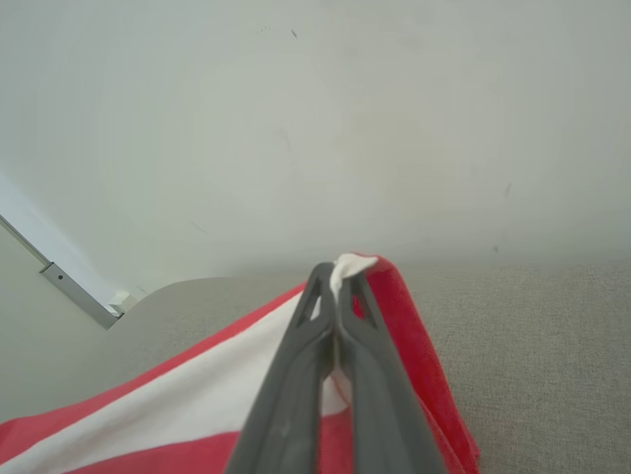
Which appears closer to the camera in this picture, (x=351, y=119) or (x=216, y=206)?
(x=351, y=119)

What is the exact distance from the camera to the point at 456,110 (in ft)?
1.131

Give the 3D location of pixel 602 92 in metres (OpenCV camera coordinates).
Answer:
(0.244, -0.123, 0.281)

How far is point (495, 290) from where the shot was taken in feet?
0.886

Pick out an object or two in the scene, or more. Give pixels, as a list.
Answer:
- shorts (174,419)

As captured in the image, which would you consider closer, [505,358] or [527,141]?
[505,358]

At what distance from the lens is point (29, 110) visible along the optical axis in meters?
0.660

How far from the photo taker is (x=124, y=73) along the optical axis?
505 millimetres

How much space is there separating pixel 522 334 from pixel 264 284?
10.09 inches

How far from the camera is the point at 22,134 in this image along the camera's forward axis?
72.2 cm

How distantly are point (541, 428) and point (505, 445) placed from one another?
2.1cm

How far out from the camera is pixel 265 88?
0.423 metres

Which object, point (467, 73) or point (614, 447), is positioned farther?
point (467, 73)

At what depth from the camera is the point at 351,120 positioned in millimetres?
401

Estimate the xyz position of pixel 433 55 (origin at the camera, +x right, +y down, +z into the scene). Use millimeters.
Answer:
(108, -168, 323)

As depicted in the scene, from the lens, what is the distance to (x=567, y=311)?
230 mm

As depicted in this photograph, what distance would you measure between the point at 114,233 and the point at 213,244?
0.275 meters

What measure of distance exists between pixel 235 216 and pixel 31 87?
397 millimetres
